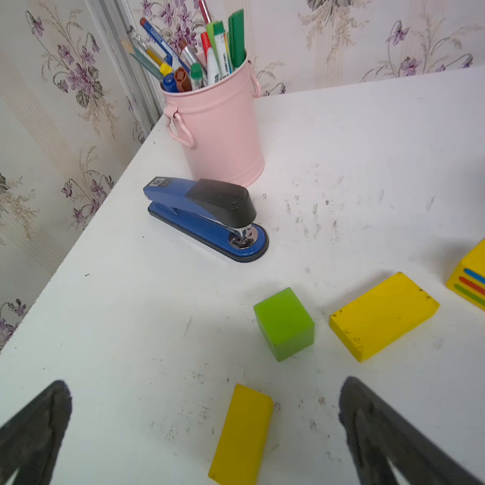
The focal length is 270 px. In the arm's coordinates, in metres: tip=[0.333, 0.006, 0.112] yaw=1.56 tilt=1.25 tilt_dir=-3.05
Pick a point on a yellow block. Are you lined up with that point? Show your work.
Yellow block: at (242, 433)
Going straight down, the gripper lands at: (250, 441)
Offset right in the image ≈ -0.004 m
Offset up in the image ≈ 0.004 m
Image right, in the arm's axes = (cos(yaw), sin(yaw)) = (cos(1.56), sin(1.56)) = (0.011, 1.000)
Image up, in the arm's axes = (-sin(yaw), cos(yaw)) = (-1.000, 0.011)
Move = offset right · image right + offset up · image up = -0.004 · (0.011, 1.000) + 0.004 · (-1.000, 0.011) = (-0.004, -0.004) m
Target = tip + move = (0.333, 0.006) + (-0.004, -0.004) = (0.329, 0.002) m
Distance to move = √((-0.004)² + (-0.004)²) = 0.006 m
Lined up (within 0.02 m)? 0.006 < 0.02, so yes
